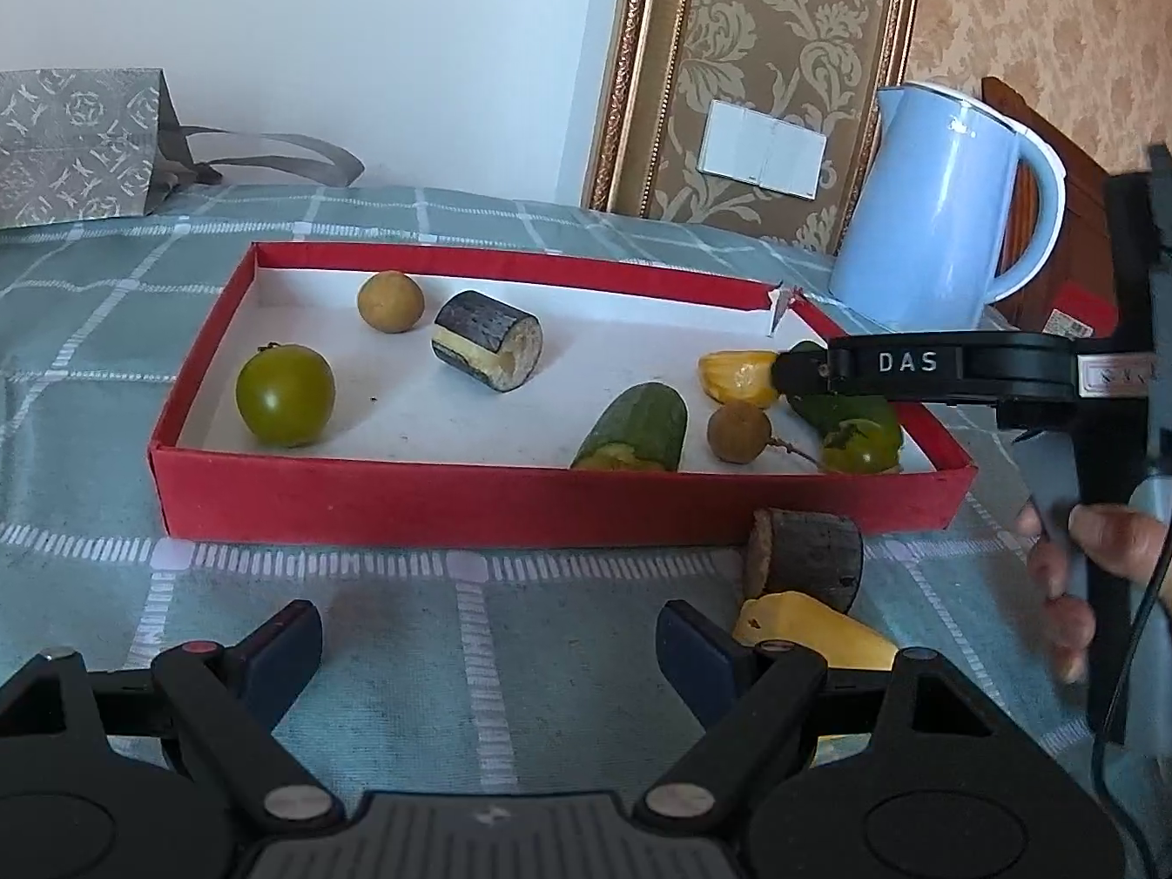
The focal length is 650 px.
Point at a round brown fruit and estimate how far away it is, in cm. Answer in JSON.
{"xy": [388, 300], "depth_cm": 29.3}
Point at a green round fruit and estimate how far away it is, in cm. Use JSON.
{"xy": [286, 391], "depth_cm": 20.5}
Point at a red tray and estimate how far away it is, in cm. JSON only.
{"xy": [349, 490], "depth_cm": 17.4}
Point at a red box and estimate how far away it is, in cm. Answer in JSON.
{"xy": [228, 497], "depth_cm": 17.1}
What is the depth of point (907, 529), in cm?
23.3
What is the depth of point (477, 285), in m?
0.340
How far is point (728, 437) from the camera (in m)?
0.251
